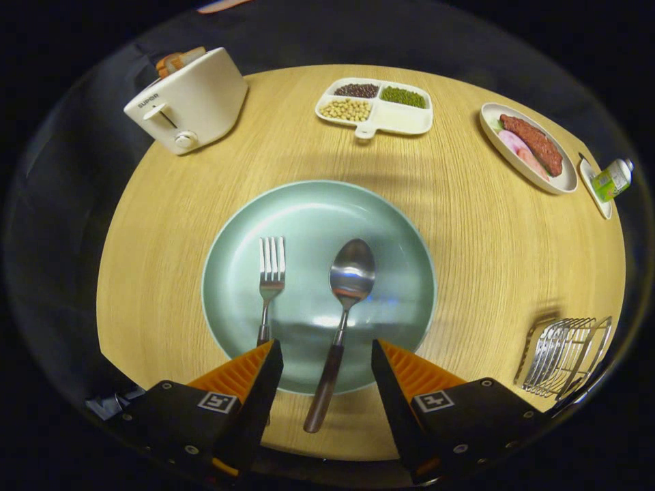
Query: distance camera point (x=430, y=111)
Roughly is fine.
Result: 9 in, roughly.
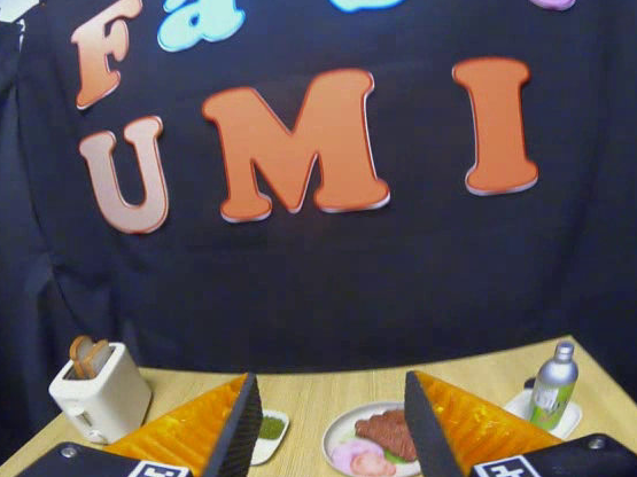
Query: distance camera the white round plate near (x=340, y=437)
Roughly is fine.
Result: 21 in, roughly.
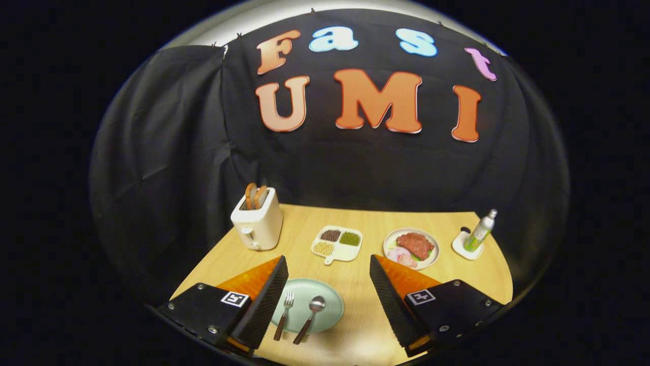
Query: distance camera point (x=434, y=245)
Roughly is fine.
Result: 18 in, roughly.
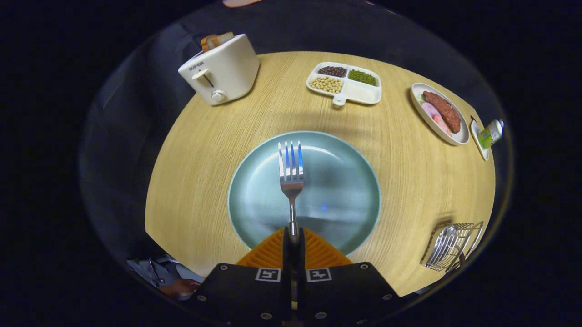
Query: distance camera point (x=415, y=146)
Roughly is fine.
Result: 8 in, roughly.
